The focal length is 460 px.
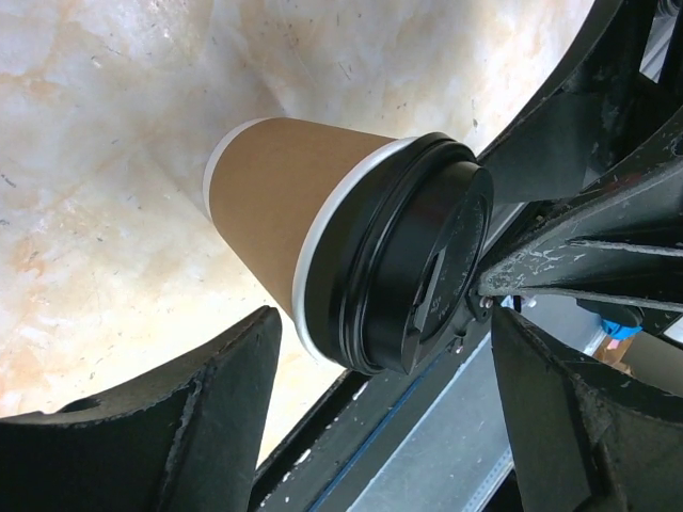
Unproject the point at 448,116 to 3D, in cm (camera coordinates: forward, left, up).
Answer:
(29.3, -7.0, 9.0)

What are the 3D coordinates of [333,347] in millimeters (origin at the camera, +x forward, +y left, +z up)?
(146, 2, -29)

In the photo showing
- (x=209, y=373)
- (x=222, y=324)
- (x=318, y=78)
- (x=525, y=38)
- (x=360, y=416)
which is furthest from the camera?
(x=360, y=416)

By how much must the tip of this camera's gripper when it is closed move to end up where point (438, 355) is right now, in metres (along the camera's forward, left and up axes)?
(0.270, -0.075, -0.072)

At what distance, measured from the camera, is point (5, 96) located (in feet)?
0.501

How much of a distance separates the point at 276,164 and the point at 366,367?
0.077 metres

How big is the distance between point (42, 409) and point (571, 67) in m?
0.257

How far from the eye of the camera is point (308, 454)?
35.3 cm

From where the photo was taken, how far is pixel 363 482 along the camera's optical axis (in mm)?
423

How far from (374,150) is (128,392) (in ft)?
0.311

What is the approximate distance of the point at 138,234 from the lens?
198mm

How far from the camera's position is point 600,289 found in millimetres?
156

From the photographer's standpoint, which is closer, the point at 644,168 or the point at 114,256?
the point at 644,168

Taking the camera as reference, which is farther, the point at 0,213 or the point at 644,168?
the point at 0,213

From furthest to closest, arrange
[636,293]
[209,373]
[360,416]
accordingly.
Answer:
1. [360,416]
2. [636,293]
3. [209,373]

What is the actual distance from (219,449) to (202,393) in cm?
1.6

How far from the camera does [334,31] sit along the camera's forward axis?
0.705 ft

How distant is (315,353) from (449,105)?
202 mm

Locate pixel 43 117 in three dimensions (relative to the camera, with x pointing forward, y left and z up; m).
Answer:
(0.161, 0.098, 0.046)

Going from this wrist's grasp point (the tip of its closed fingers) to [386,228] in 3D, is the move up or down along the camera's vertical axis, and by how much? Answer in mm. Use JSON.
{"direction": "up", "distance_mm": 27}

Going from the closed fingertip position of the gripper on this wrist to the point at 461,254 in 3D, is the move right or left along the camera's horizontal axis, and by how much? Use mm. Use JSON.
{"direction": "right", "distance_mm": 28}

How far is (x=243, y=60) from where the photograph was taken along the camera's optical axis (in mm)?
194

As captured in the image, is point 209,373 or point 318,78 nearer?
point 209,373

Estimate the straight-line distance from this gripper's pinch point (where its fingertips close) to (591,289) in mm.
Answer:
76

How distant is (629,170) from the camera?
130mm

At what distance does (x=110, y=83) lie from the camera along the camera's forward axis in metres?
0.169

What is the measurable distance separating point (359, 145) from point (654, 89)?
12.1cm
